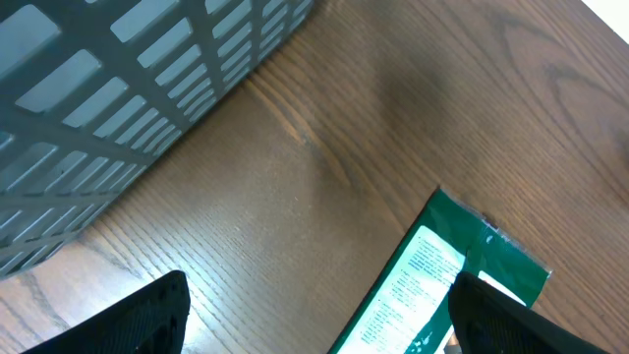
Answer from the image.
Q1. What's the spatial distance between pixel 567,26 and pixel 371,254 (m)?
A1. Around 0.348 metres.

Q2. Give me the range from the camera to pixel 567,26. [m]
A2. 0.363 metres, roughly.

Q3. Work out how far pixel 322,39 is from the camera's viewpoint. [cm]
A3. 31.7 centimetres from the camera.

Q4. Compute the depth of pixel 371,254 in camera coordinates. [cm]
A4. I'd estimate 30.0 centimetres.

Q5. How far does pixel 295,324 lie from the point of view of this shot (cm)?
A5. It's 28.3 centimetres away.

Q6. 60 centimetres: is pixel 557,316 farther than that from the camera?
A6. nope

